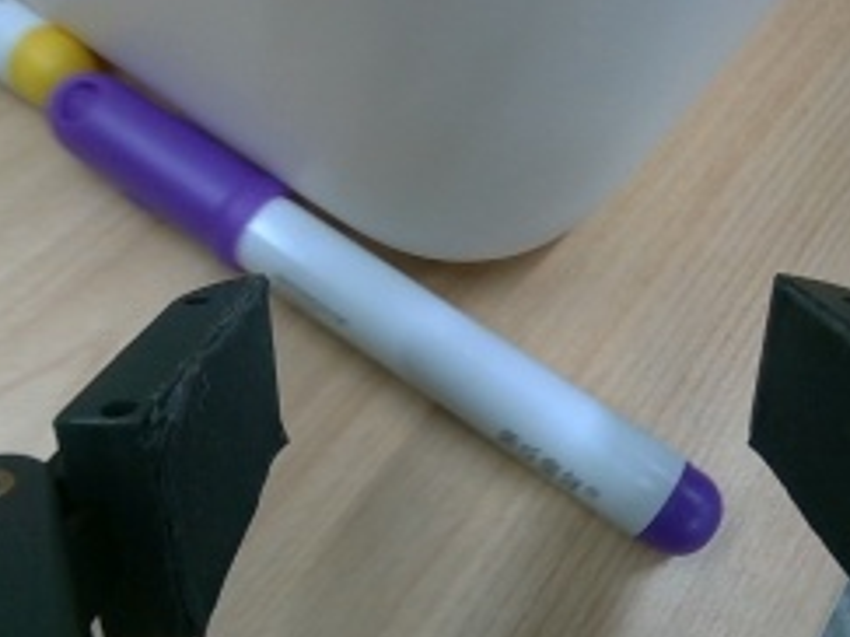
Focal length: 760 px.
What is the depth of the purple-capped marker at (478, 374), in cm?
12.9
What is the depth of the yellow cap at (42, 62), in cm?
13.6
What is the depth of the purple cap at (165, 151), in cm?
13.0
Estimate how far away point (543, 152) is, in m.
0.11
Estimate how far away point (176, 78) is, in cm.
12.5
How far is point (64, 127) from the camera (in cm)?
13.3
